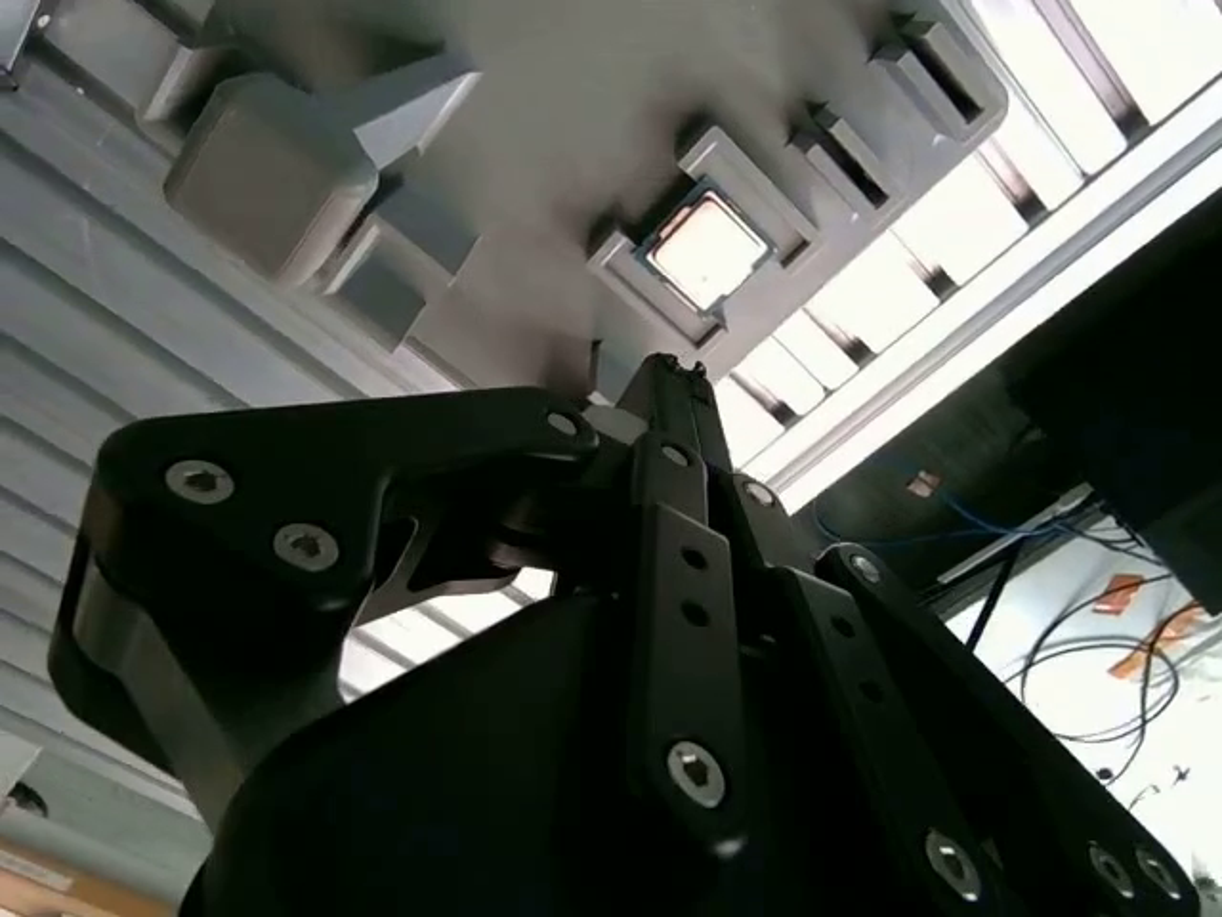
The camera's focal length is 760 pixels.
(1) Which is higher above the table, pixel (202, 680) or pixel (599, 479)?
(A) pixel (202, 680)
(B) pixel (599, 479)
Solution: A
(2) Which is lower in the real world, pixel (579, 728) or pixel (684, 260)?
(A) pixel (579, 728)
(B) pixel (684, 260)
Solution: B
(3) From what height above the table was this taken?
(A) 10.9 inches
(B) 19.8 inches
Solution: A
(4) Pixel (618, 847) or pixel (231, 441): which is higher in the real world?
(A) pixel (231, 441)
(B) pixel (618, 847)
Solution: B
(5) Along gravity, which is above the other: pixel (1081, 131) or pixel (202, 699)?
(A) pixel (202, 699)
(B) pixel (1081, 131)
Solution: A
